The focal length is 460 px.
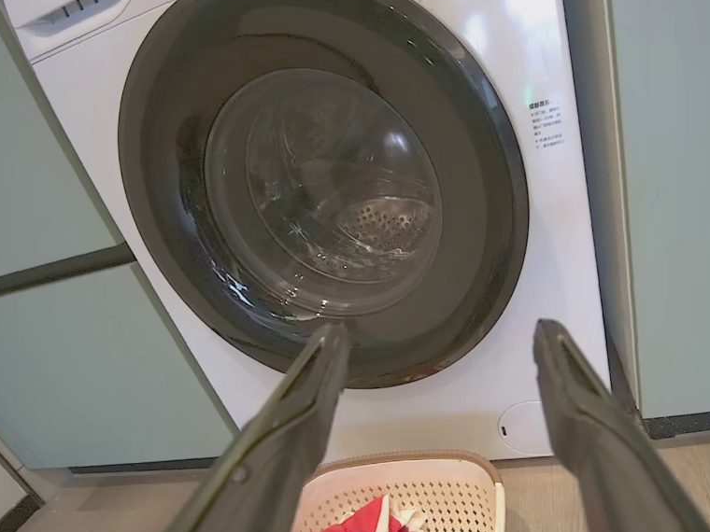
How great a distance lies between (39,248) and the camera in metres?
0.737

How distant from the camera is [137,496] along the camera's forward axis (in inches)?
40.29

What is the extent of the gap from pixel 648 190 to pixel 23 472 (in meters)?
1.340

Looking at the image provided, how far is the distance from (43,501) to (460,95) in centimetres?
127.3

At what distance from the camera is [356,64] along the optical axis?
455 mm

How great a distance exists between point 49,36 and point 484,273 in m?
0.562

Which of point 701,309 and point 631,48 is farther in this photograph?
point 701,309

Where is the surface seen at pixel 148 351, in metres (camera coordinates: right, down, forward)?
(-0.323, 0.137, 0.788)

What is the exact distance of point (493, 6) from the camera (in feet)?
1.348

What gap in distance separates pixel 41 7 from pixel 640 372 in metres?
0.841

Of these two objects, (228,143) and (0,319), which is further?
(0,319)

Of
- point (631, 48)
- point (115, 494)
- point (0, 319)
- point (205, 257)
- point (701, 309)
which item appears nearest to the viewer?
point (631, 48)

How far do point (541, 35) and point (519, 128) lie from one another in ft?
0.294

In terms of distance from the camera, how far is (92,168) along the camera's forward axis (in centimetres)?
63.8

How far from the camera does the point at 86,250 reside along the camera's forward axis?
71.3 cm

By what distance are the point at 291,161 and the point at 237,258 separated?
0.516 ft

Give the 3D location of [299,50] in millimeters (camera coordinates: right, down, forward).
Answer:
(-54, -214, 468)

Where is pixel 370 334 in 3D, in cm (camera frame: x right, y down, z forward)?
(2.1, 9.1, 60.3)

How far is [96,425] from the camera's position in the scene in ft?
3.063

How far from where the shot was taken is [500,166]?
1.436 feet

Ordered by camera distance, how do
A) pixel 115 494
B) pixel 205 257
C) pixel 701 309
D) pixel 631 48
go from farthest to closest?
pixel 115 494
pixel 205 257
pixel 701 309
pixel 631 48

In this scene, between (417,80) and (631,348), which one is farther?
(631,348)

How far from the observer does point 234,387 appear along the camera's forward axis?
770 mm
